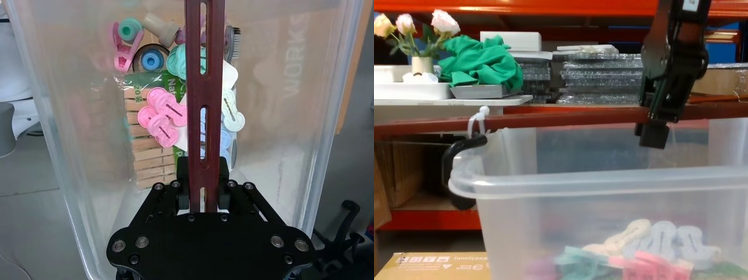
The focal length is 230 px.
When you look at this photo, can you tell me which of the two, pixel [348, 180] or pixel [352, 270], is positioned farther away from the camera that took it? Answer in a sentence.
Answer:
It's pixel [348, 180].
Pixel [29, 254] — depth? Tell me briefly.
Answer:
4.0 ft.
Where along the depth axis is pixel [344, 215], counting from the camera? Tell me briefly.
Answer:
Roughly 5.1 ft.
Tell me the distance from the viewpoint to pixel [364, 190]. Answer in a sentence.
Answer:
Its depth is about 4.9 ft.
